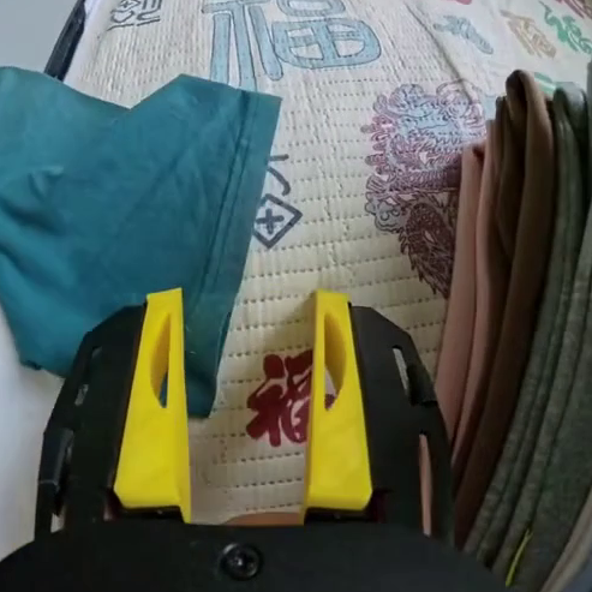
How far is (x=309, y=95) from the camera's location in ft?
0.787

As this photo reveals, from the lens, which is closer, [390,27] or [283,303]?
[283,303]

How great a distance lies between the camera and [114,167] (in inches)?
7.90

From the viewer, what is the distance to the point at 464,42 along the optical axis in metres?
0.269

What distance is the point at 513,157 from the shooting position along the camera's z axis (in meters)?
0.167

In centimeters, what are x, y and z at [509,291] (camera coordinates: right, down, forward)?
(11.3, -0.3, 16.1)

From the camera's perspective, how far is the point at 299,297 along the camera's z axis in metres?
0.204

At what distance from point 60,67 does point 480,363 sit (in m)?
0.421

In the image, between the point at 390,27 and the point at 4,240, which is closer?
the point at 4,240

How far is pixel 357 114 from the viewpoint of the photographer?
23.8cm

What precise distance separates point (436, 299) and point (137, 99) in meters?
0.272

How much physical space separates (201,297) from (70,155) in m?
0.148

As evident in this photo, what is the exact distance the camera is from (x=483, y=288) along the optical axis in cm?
19.2

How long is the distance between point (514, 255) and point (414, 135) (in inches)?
4.96

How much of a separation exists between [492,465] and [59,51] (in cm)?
48.2

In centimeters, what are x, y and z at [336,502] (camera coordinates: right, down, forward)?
(0.9, 4.0, 6.0)

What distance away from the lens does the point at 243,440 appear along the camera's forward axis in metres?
0.184

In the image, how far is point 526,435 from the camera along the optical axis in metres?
0.135

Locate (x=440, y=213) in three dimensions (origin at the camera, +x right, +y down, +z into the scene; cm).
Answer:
(10.0, -5.6, 22.1)

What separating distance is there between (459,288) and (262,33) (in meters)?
0.272
